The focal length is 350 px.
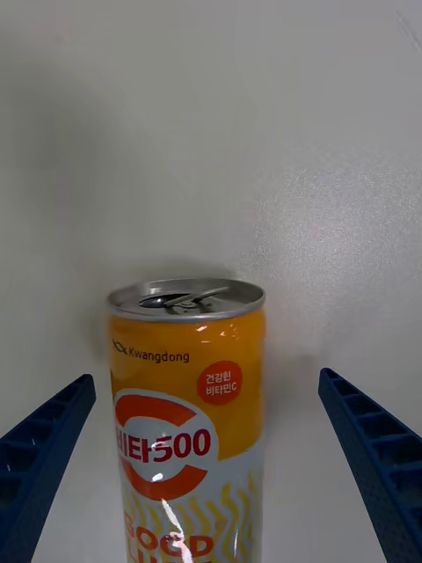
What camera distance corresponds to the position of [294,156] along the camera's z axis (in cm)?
12.9

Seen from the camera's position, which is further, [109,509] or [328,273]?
[109,509]

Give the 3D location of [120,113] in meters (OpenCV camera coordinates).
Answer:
(-0.034, -0.064, 0.129)

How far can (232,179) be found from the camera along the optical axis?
13.2 centimetres

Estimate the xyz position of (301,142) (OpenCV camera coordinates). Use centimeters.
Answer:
(3.4, -5.3, 12.8)

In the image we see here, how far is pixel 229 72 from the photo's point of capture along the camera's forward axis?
125mm

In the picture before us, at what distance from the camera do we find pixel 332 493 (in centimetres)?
15.3

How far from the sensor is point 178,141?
0.427ft

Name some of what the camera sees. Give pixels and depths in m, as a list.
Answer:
- can (187,413): 0.098 m

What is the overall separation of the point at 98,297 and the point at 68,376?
0.127 ft

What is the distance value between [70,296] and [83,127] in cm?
6.6

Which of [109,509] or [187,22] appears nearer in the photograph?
[187,22]

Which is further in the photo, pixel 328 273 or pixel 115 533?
pixel 115 533

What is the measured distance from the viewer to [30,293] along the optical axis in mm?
143

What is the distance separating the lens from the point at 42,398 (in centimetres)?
15.2

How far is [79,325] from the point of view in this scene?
145 millimetres

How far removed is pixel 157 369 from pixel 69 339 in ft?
0.226

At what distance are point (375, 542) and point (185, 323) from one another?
5.85 inches
